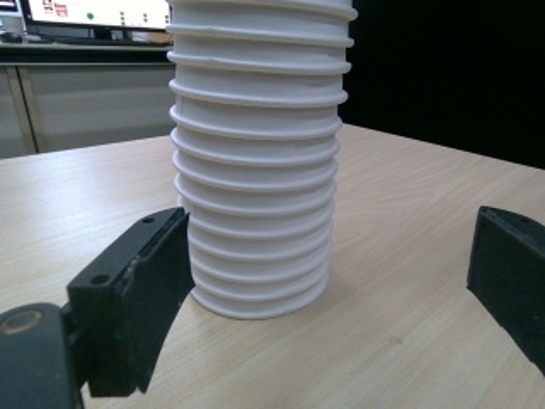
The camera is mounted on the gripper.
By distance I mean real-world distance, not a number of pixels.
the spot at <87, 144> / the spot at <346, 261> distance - 59 in
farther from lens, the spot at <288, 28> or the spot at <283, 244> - the spot at <283, 244>
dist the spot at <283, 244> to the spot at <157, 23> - 73 in
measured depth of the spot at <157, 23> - 68 in
